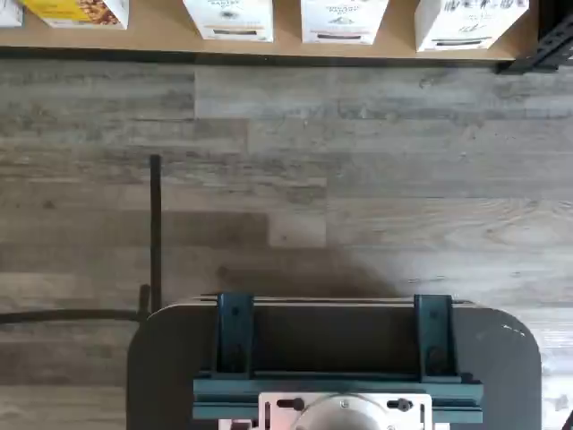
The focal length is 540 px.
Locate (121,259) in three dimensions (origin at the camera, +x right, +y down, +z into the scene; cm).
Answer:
(-32.0, 6.4, 100.1)

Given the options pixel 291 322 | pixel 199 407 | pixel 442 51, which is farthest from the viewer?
pixel 442 51

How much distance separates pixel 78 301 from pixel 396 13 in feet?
2.50

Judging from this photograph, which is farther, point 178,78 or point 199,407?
point 178,78

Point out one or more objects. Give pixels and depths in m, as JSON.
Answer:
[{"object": "dark mount", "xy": [336, 358], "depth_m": 0.657}]

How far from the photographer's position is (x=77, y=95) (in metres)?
1.00

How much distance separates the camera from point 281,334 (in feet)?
2.17

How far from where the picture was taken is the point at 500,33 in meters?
0.84

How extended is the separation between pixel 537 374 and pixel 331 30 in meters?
0.57

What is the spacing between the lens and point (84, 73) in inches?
39.52

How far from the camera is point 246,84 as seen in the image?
99.7 cm

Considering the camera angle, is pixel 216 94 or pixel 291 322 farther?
pixel 216 94

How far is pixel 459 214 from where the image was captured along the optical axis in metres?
0.98

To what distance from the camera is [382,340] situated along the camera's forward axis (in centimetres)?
65.7

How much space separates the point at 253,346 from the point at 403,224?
44.2 cm

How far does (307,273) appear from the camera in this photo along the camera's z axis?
98.9cm

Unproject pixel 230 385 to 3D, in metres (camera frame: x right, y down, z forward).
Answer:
(-0.068, 0.172, 0.580)

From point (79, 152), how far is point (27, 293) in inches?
10.88
